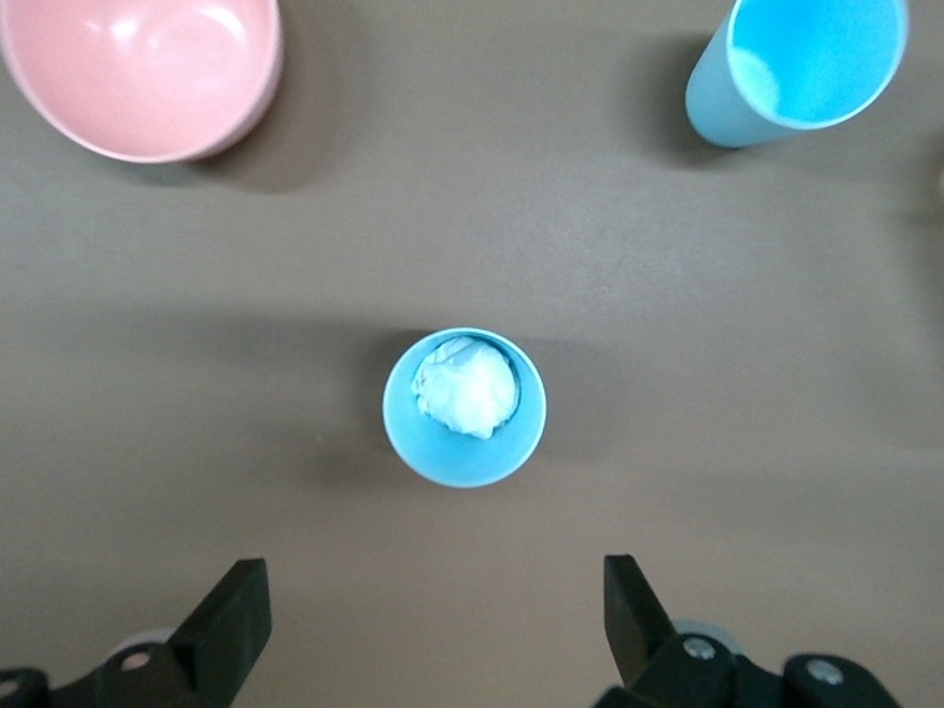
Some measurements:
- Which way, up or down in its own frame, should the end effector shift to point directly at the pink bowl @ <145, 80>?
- Up
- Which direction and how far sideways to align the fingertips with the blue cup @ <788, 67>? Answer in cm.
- Right: 18.3 centimetres
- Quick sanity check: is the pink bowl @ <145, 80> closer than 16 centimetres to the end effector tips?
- No
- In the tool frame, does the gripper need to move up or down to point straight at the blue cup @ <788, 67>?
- Up
